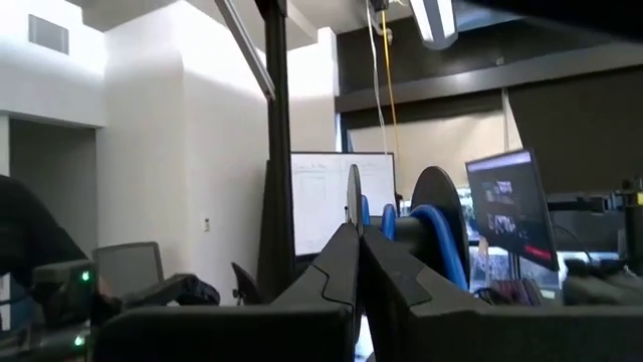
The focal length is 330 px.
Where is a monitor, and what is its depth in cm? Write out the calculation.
Location: (507, 194)
Opposite edges: (499, 155), (519, 254)
Span in the image = √((519 - 499)² + (254 - 155)²) = 101 px
Actual span ≈ 31.8 cm
Depth = focal length · actual span / span in the image = 330 · 31.8 / 101 = 103.9 cm
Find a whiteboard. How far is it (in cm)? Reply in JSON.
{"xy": [319, 169], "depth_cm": 304.3}
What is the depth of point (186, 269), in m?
2.65
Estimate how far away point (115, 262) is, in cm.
233.4
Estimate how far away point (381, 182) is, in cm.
333.4
